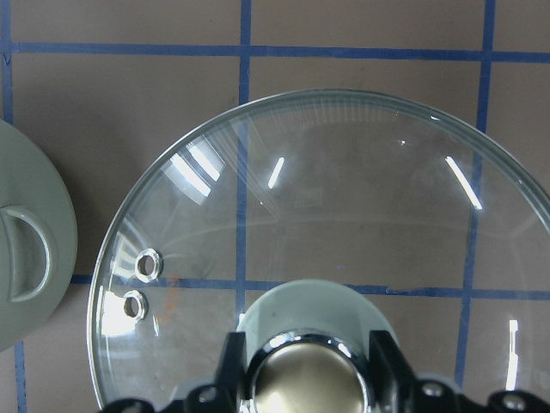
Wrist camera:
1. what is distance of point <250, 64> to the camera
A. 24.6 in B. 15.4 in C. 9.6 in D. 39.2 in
B. 15.4 in
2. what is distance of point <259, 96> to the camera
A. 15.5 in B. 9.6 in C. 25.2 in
A. 15.5 in
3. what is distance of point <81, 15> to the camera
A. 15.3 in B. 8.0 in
A. 15.3 in
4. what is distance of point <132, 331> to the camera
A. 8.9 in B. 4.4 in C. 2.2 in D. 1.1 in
A. 8.9 in
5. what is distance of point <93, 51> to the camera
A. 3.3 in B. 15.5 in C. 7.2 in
B. 15.5 in
